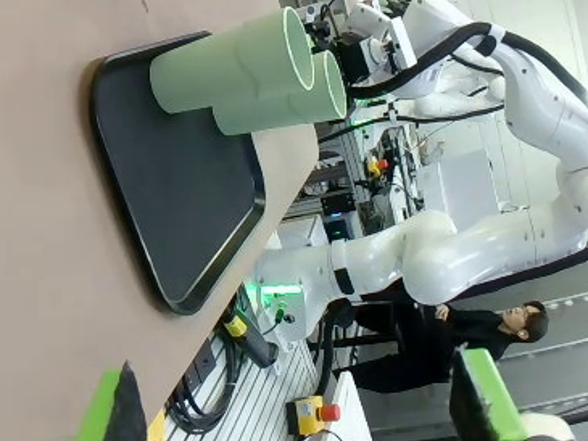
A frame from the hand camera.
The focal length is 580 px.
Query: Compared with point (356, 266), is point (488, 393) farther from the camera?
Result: no
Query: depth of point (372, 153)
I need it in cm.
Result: 265 centimetres
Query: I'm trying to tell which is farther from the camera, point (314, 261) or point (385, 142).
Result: point (385, 142)
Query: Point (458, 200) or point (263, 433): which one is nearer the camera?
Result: point (263, 433)
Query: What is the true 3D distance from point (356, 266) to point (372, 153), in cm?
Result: 163 centimetres
